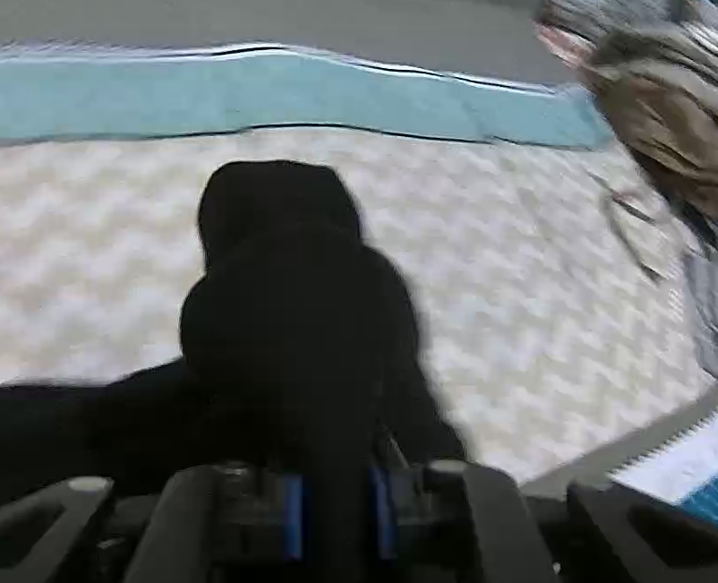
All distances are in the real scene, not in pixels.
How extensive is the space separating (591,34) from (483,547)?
0.836 m

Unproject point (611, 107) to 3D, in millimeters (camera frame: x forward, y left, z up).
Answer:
(657, -268, 193)

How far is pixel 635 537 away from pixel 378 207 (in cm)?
36.4

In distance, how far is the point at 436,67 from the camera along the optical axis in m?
0.575

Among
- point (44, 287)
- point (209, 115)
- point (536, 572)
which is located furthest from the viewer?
point (209, 115)

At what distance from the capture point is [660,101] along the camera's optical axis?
0.606 m

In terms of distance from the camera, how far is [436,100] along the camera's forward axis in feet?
1.779

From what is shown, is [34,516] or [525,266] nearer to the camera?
[34,516]

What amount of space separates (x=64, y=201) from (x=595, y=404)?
342mm

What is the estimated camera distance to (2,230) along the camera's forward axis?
302mm

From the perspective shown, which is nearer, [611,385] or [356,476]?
[356,476]

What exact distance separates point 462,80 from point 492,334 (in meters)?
0.282

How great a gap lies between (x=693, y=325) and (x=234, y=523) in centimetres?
52.5

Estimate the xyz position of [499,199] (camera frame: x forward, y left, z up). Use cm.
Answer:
(50.1, -10.7, 7.0)

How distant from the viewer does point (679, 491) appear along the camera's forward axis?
15.83 inches

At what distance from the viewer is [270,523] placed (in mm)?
95

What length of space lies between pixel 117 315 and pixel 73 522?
24.3cm

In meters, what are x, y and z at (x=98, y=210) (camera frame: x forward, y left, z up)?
(0.337, 0.138, 0.043)

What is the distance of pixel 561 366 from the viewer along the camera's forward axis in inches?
16.60

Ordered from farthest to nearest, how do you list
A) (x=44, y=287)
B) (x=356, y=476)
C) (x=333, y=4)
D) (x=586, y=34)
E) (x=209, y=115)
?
1. (x=586, y=34)
2. (x=333, y=4)
3. (x=209, y=115)
4. (x=44, y=287)
5. (x=356, y=476)

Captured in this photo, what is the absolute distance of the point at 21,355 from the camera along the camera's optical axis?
27.2cm

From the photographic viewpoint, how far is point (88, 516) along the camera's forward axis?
0.082 m
